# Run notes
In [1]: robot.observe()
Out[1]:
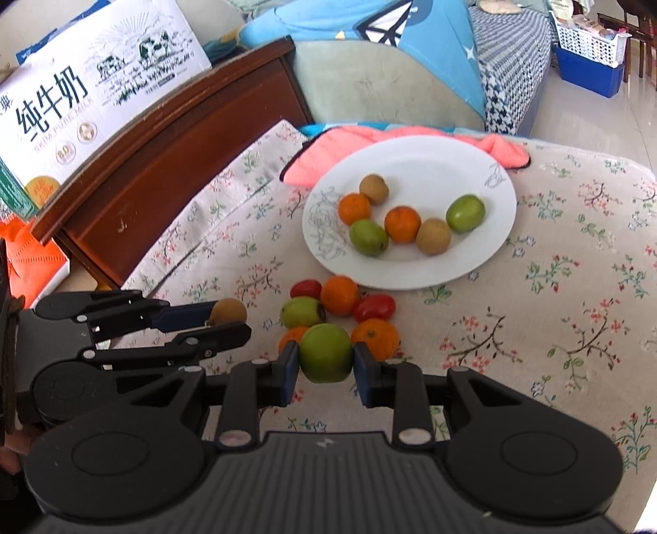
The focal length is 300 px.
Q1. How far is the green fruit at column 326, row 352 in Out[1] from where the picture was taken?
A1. Close to 0.131 m.

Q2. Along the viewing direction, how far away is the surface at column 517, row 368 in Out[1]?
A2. Its depth is about 0.161 m.

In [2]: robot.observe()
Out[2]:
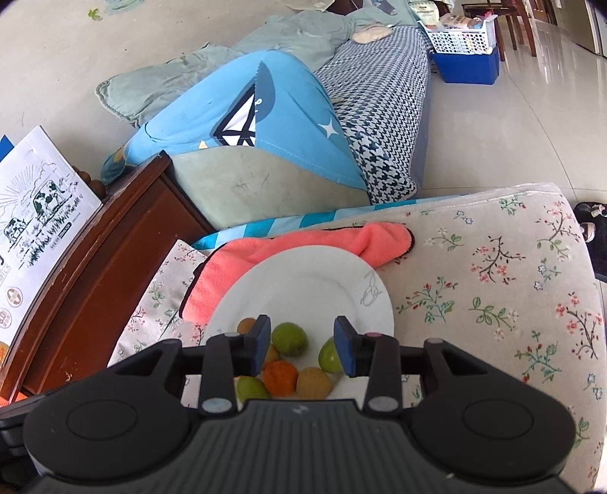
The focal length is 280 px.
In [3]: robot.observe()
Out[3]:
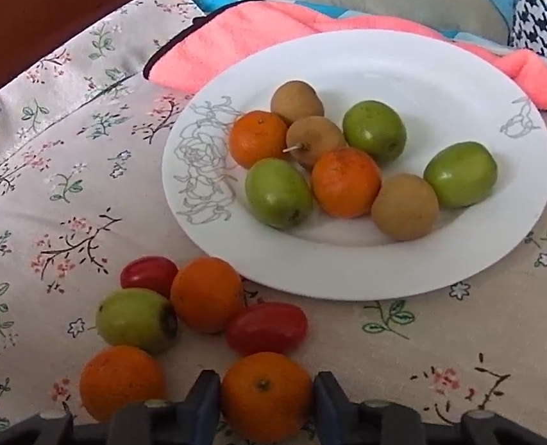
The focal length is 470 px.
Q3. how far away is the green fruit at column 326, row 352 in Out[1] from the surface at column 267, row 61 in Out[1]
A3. roughly 0.469 m

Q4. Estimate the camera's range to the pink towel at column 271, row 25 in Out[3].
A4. Estimated at 0.327 m.

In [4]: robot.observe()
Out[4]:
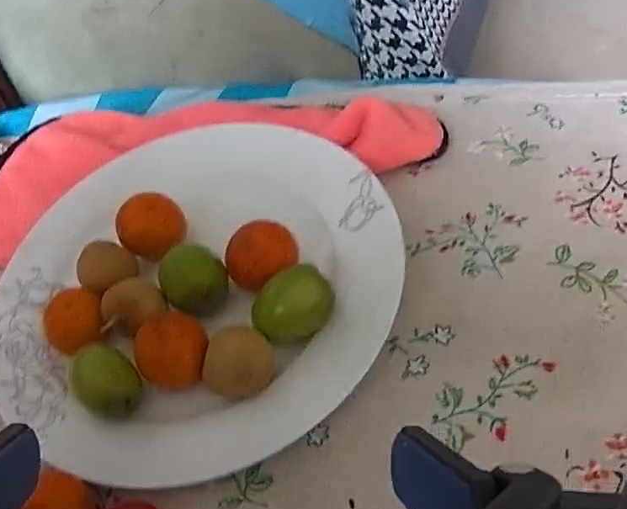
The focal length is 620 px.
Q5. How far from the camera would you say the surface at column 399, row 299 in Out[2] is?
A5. I'd estimate 0.244 m.

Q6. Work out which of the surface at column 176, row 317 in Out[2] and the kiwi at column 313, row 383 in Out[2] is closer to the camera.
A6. The kiwi at column 313, row 383 in Out[2] sits closer.

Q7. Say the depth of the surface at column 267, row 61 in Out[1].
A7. The depth is 0.395 m.

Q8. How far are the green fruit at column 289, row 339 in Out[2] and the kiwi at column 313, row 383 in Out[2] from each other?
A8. The distance is about 0.046 m.

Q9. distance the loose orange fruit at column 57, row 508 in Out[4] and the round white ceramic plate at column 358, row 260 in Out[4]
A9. About 0.159 m apart.

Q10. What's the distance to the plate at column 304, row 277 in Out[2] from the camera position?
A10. That's 0.295 m.

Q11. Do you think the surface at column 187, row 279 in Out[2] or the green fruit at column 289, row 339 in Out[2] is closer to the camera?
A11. The green fruit at column 289, row 339 in Out[2] is the nearer one.

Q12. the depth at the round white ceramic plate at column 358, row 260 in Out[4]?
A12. Close to 0.269 m.

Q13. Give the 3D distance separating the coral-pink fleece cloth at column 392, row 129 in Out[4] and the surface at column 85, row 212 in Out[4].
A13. approx 0.171 m

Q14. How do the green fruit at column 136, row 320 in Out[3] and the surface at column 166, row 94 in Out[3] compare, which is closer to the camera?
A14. the green fruit at column 136, row 320 in Out[3]

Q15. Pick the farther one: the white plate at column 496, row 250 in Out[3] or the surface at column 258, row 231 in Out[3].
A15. I think the surface at column 258, row 231 in Out[3].

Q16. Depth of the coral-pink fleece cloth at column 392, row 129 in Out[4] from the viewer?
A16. Looks like 0.323 m.

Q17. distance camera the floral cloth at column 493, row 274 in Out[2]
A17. Close to 0.210 m.

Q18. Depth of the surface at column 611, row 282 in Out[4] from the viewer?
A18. The camera is 0.253 m from the surface at column 611, row 282 in Out[4].

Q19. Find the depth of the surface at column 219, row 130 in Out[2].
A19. Maybe 0.346 m.

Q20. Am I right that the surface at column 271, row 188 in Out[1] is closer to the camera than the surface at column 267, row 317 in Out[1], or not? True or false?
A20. false

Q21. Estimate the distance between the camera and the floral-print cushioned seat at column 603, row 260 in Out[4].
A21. 0.263 m.

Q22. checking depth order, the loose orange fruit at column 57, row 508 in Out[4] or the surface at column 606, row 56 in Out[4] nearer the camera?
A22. The nearer one is the loose orange fruit at column 57, row 508 in Out[4].

